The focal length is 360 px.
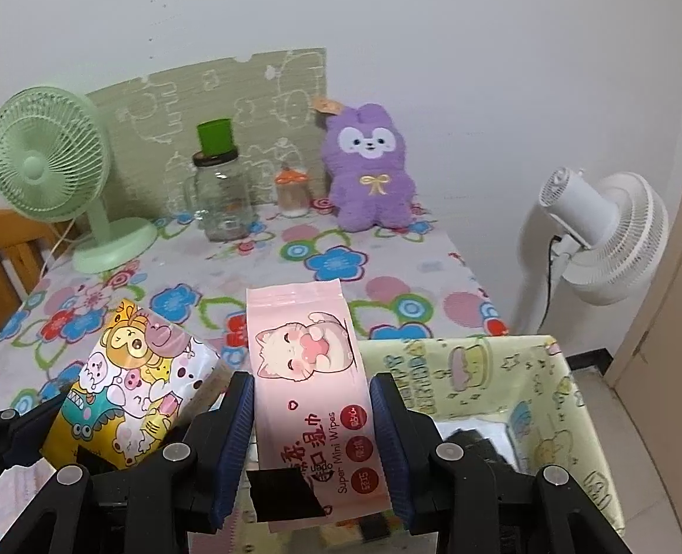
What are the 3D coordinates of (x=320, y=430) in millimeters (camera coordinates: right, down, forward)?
(-6, 48, 107)

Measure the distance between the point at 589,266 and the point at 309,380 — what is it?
0.675 metres

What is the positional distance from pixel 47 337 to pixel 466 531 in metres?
0.525

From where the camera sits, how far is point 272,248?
524 mm

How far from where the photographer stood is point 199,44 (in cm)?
48.7

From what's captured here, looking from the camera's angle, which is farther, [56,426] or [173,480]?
[56,426]

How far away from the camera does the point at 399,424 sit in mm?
89

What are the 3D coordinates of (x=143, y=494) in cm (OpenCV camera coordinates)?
(-3.9, 4.4, 5.6)

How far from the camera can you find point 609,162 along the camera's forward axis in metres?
0.678

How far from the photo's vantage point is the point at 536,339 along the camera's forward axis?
8.76 inches

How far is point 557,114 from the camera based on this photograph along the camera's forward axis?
24.12 inches

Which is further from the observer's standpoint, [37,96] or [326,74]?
[326,74]

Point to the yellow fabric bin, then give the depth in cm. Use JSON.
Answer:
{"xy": [574, 407], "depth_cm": 17.7}

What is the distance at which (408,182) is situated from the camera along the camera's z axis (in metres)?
0.553

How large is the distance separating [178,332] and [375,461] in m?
0.077

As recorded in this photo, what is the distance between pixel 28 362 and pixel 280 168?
0.524 meters

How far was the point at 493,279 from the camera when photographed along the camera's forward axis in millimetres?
837

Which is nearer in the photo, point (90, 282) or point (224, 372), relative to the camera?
point (224, 372)
